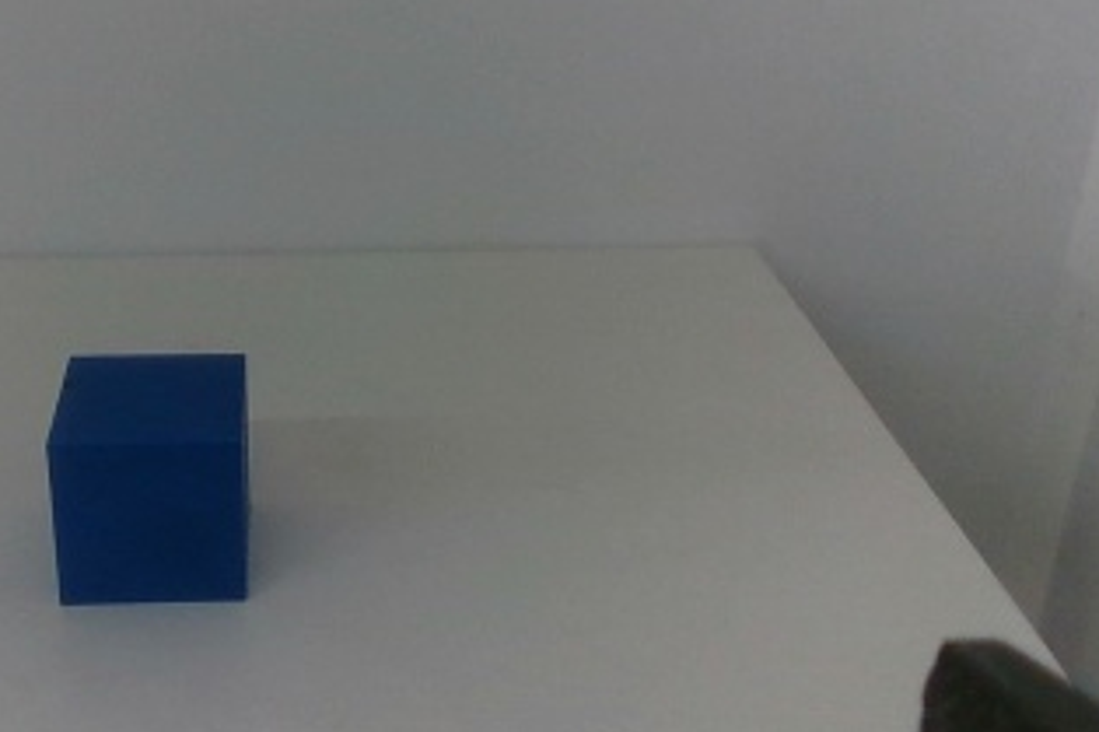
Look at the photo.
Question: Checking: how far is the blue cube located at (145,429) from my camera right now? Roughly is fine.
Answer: Approximately 16in.

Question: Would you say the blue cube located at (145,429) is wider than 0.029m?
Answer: yes

